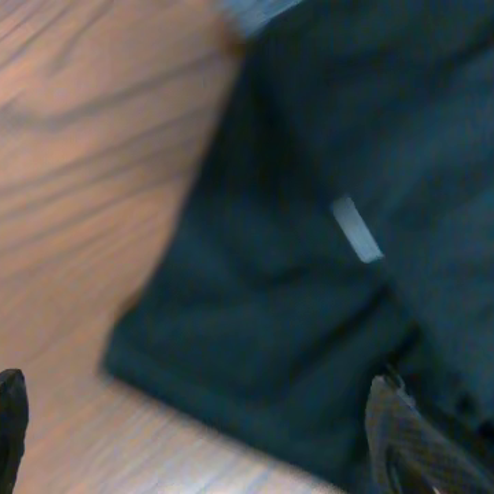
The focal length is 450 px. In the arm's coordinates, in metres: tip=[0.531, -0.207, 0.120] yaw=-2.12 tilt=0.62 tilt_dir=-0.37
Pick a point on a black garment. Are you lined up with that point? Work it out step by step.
Black garment: pixel (441, 110)
Going straight down, the gripper lands at: (229, 363)
Gap right in the image: about 0.097 m
Gap up in the image: about 0.115 m
Image right, in the arm's axes = (cos(yaw), sin(yaw)) = (cos(-2.12), sin(-2.12)) = (-0.522, -0.853)
Image up, in the arm's axes = (-sin(yaw), cos(yaw)) = (0.853, -0.522)
Move = gap right * image right + gap up * image up = 0.097 * (-0.522, -0.853) + 0.115 * (0.853, -0.522) = (0.047, -0.143) m
Goal = tip + move = (0.531, -0.207) + (0.047, -0.143) = (0.578, -0.350) m
Distance to move = sqrt(0.047^2 + (-0.143)^2) = 0.151 m
Lined up (within 0.02 m)? 0.151 >= 0.02, so no
